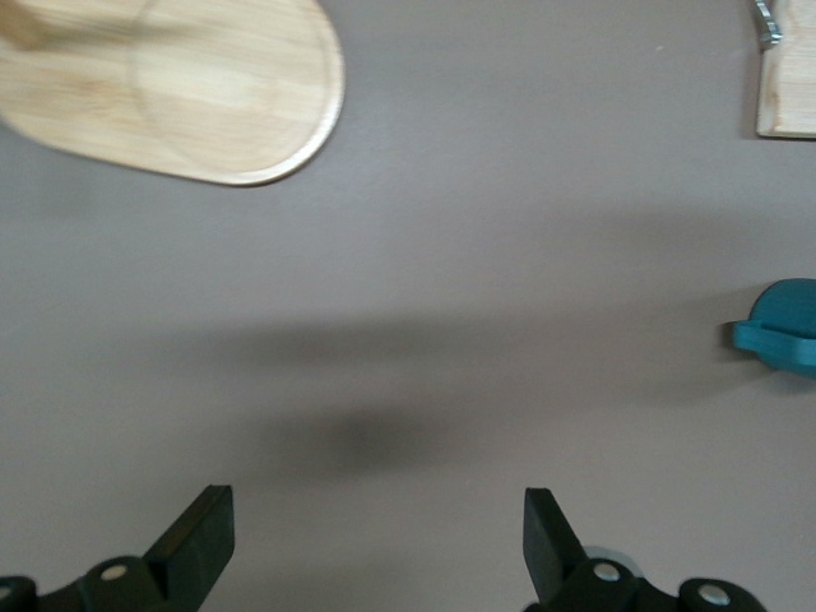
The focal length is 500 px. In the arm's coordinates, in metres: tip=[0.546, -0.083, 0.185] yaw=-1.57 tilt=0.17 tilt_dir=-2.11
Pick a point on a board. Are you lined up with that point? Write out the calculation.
Board: at (217, 89)
Where the gripper would land: (359, 353)
Offset right in the picture ≈ -0.083 m
Offset up in the picture ≈ 0.175 m
Picture right, in the arm's axes = (cos(yaw), sin(yaw)) = (cos(-1.57), sin(-1.57)) = (0.001, -1.000)
Picture up, in the arm's axes = (-sin(yaw), cos(yaw)) = (1.000, 0.001)
Move = offset right × picture right + offset up × picture up = -0.083 × (0.001, -1.000) + 0.175 × (1.000, 0.001) = (0.175, 0.083) m
New position = tip + move = (0.546, -0.083) + (0.175, 0.083) = (0.721, 0.000) m
Distance to move = √(0.175² + 0.083²) = 0.194 m
Lined up (within 0.02 m)? 0.194 ≥ 0.02, so no
